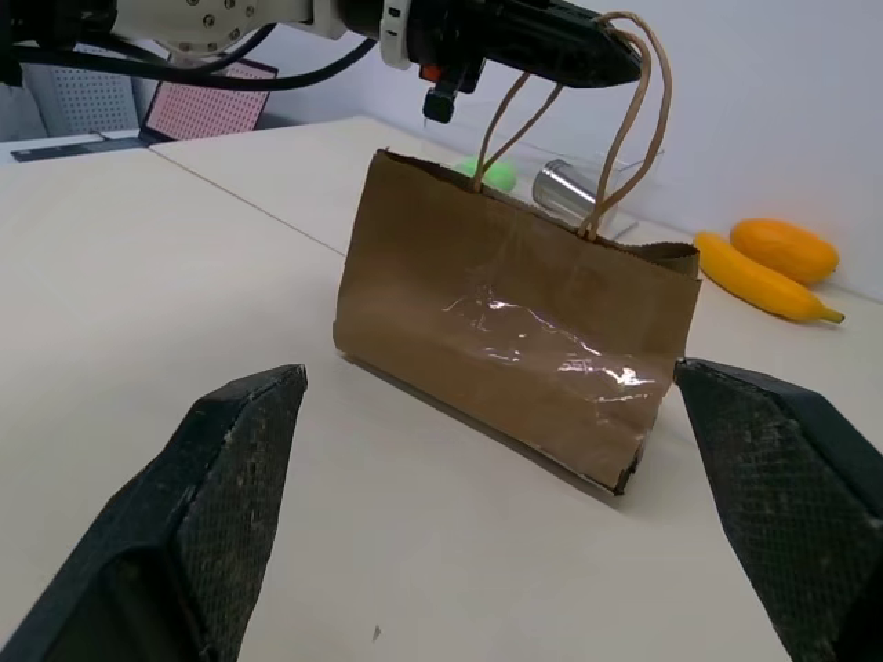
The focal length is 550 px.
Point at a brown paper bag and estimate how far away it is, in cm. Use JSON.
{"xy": [547, 331], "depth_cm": 31.5}
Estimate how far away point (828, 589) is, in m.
0.064
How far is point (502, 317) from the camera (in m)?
0.324
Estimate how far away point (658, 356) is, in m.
0.293
